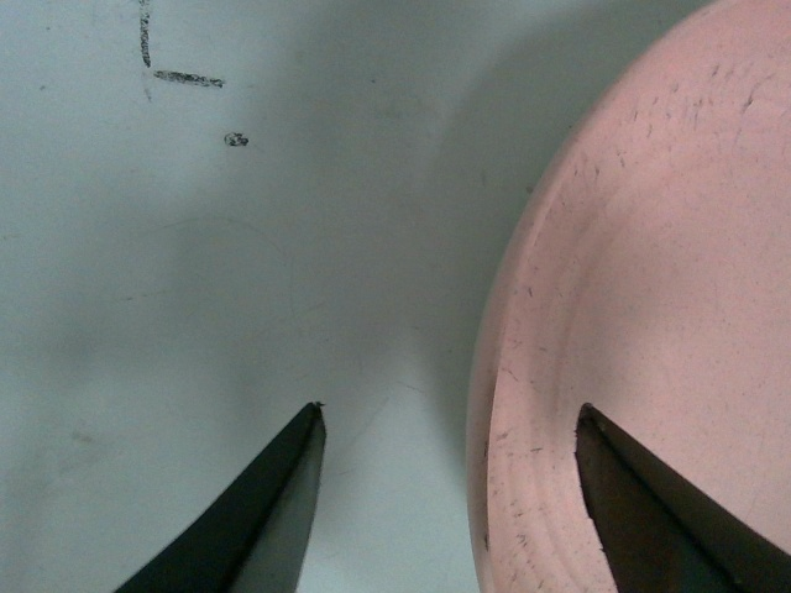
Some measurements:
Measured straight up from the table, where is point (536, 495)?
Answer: around 1.7 centimeters
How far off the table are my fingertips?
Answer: around 3.6 centimeters
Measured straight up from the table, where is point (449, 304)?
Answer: around 0.0 centimeters
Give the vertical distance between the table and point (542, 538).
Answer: around 1.8 centimeters
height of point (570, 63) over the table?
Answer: around 0.0 centimeters
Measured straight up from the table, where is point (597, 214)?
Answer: around 1.6 centimeters
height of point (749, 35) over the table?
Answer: around 3.1 centimeters
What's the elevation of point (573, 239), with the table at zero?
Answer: around 1.7 centimeters
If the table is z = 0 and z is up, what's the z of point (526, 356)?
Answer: around 1.8 centimeters
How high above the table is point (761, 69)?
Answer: around 2.5 centimeters
